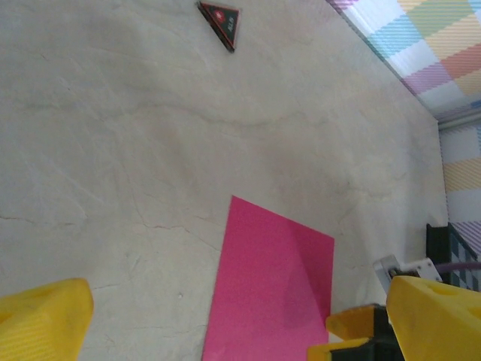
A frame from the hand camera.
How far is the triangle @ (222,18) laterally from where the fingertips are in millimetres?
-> 16 mm to the left
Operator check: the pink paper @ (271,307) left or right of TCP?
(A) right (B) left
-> (A)
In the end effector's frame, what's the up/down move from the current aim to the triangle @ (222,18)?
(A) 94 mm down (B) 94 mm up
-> (B)
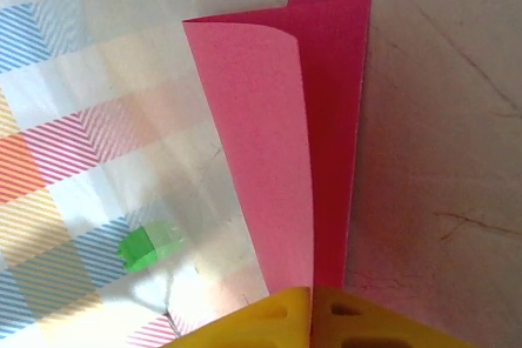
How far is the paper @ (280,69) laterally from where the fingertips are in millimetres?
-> 6 mm to the left
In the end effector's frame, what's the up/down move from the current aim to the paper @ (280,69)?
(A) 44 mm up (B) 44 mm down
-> (A)
